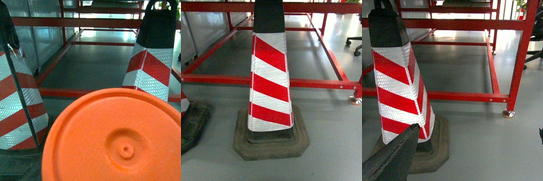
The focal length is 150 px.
Estimate the camera's range to pixel (369, 26).
About 51.0 centimeters

Depth estimate for pixel (442, 133), please.
About 82.5 centimeters

Tell me how far into the scene pixel (413, 132) sits, measured from the camera.
About 9.5 centimeters

distance camera pixel (425, 94)
About 73.5 centimeters

What's the range from the camera to pixel (485, 108)?
About 103.9 centimeters

Based on this photo, what's the distance between pixel (480, 106) and pixel (425, 94)?
About 47.7 centimeters

Pixel (485, 108) to pixel (442, 133), how far?
About 37.1 centimeters

